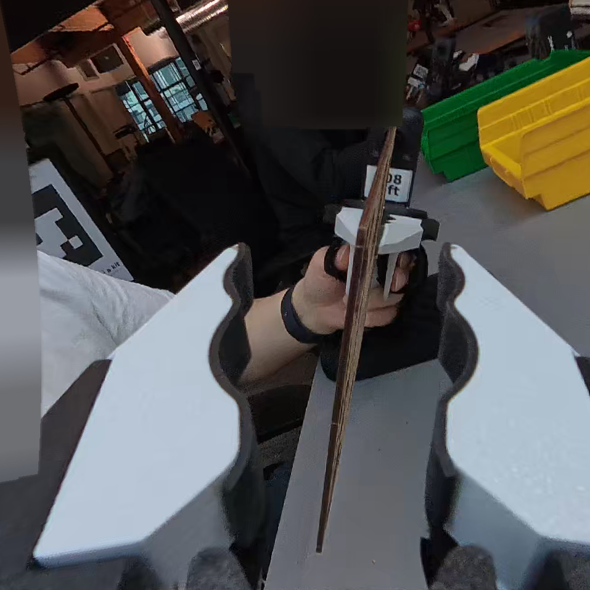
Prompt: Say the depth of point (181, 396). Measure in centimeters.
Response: 8.6 cm

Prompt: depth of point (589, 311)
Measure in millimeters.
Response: 374 mm

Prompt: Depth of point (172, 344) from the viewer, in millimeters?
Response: 99 mm

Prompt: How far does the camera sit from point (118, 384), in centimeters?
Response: 9.0 cm

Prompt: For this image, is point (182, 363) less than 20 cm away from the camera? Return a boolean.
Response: true

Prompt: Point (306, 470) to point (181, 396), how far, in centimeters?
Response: 33.1 cm

